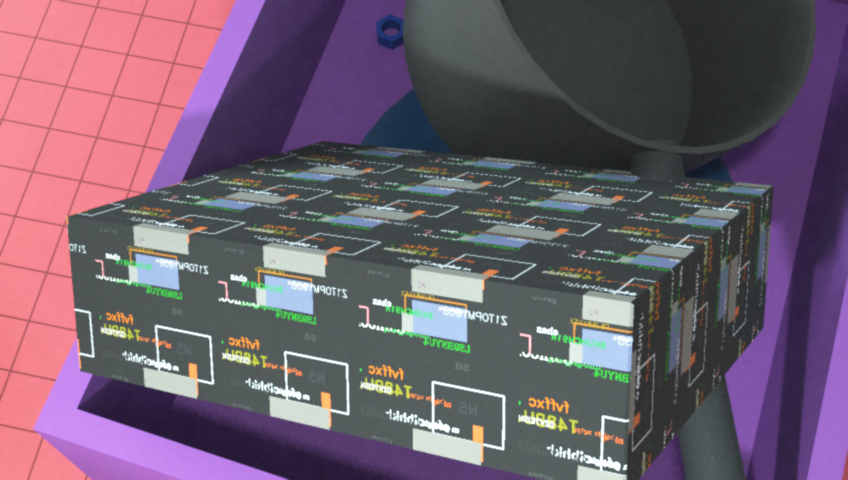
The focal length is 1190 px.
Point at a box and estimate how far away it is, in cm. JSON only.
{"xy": [433, 300], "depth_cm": 36.6}
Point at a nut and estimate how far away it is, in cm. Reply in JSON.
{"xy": [390, 24], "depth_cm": 66.9}
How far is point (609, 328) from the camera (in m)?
0.340
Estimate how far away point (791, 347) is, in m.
0.554
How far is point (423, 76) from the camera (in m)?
0.554
